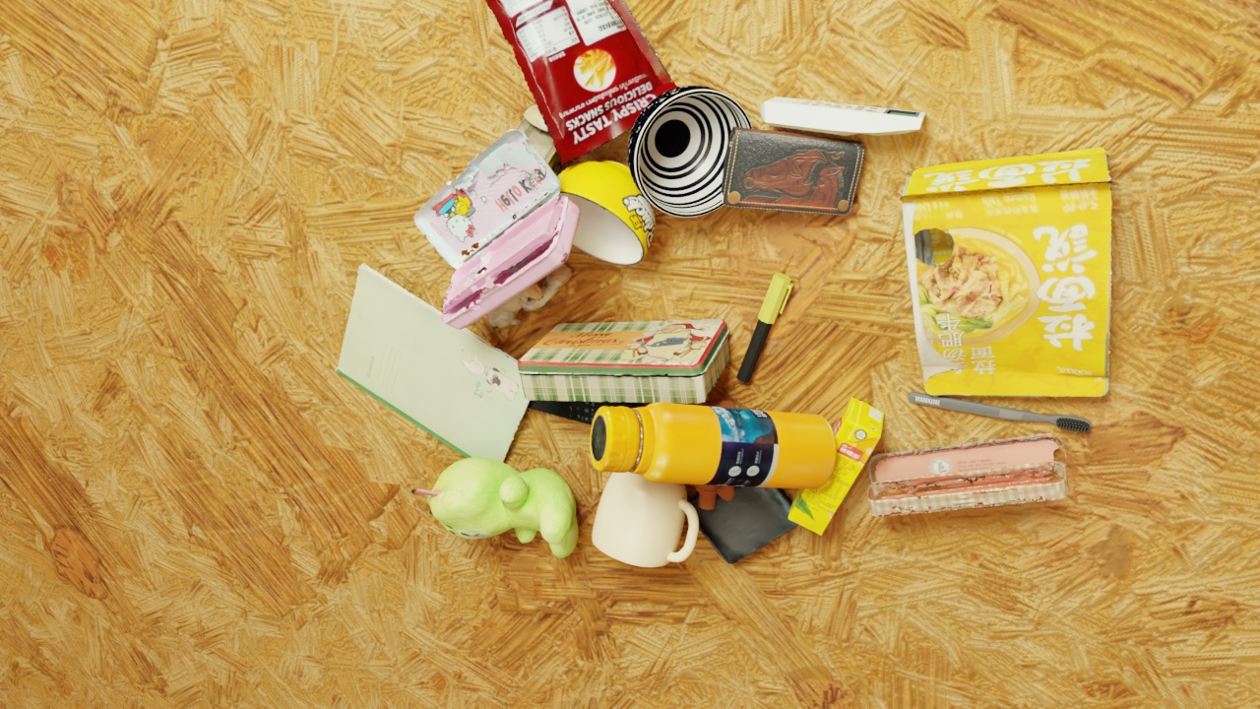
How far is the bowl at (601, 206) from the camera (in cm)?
90.4
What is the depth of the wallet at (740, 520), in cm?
101.0
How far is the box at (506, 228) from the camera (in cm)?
89.4
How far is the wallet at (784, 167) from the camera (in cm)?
83.8
